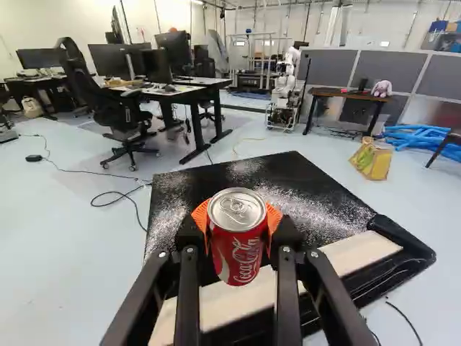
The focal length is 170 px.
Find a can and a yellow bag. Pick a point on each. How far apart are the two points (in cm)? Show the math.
Can: pixel (238, 249), depth ~ 15.6 cm
Yellow bag: pixel (374, 158), depth ~ 179.9 cm
Offset across the image ~ 147.3 cm
Depth offset = 179.9 - 15.6 = 164.3 cm
Straight-line distance = sqrt(offset across the image**2 + depth offset**2) = sqrt(147.3**2 + 164.3**2) = 220.7 cm
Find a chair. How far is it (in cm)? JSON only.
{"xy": [118, 120], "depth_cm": 167.6}
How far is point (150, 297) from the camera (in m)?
0.098
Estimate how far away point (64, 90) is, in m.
3.790
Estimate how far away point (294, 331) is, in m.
0.080
